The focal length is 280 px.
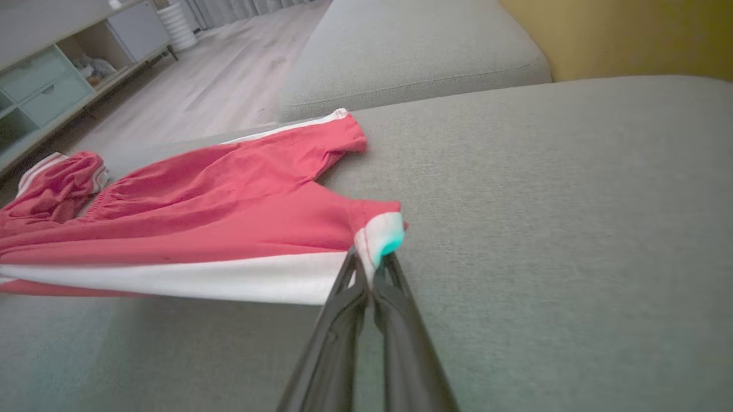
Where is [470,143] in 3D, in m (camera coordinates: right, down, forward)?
(0.110, -0.092, 0.301)

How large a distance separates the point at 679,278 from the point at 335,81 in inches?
23.19

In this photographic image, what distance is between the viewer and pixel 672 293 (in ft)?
0.57

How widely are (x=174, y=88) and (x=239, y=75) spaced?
558mm

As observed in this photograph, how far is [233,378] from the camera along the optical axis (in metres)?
0.21

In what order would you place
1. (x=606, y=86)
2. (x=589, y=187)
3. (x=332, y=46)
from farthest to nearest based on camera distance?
1. (x=332, y=46)
2. (x=606, y=86)
3. (x=589, y=187)

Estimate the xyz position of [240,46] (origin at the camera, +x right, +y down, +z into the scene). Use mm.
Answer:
(-1087, -1578, 2380)

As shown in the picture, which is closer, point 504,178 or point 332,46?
point 504,178

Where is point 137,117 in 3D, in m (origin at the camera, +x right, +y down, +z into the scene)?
(-1.505, -0.736, 1.801)

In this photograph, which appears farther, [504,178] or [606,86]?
[606,86]

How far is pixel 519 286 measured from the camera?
0.20 m

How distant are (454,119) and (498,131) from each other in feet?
0.18

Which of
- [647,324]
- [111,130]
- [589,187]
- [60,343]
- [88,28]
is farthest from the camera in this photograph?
[88,28]

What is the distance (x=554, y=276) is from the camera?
0.644 feet

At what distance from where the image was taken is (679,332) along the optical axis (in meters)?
0.16

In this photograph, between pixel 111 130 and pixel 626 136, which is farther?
pixel 111 130

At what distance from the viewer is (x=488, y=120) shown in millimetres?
326

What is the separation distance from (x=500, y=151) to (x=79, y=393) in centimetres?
44.3

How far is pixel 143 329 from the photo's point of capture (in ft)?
0.80

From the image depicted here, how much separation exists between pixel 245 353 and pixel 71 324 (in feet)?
0.69

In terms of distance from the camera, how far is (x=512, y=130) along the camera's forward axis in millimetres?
304

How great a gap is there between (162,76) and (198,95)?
93.0 centimetres

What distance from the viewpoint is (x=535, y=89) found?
1.170 ft
